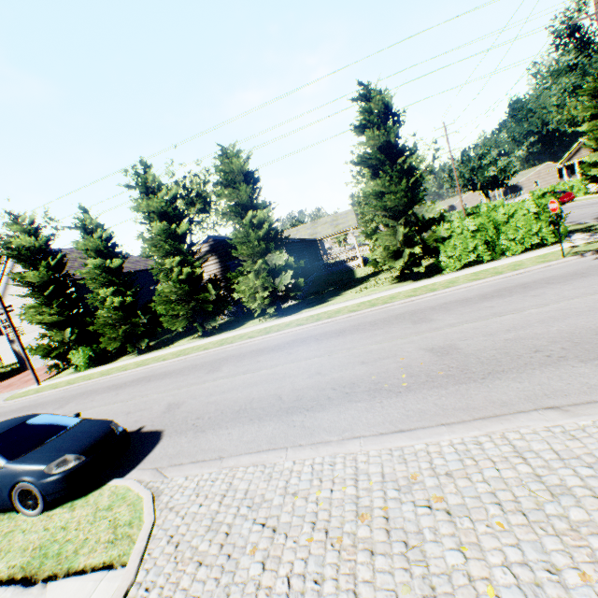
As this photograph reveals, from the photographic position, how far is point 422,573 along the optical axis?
2.86m

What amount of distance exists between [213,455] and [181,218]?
57.5ft

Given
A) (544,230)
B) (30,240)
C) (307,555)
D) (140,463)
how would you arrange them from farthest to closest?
(30,240)
(544,230)
(140,463)
(307,555)

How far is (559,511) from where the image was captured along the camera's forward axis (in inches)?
118

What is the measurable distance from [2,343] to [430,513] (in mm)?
51238

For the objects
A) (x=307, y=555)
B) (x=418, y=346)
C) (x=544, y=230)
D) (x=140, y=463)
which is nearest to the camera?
(x=307, y=555)

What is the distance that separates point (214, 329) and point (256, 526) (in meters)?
16.8

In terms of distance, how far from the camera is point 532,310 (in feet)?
26.5

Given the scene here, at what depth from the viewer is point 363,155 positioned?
1653 cm

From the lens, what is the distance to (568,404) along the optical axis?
4.42 m

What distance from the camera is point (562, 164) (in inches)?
1677

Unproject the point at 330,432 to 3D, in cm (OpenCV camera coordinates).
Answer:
(58, 246, 553)

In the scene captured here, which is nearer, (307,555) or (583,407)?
(307,555)

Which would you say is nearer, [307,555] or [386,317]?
[307,555]

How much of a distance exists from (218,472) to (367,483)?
278cm

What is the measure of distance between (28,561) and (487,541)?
6423mm

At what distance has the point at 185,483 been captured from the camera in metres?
5.36

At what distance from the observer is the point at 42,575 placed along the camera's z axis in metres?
4.22

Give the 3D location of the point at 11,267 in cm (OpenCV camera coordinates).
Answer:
(-2734, -298, 2845)

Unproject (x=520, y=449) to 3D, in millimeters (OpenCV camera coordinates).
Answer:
(2866, 1949, 3861)

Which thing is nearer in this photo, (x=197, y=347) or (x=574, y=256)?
(x=574, y=256)

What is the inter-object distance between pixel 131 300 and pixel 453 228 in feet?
69.2

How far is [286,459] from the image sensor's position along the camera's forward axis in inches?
203
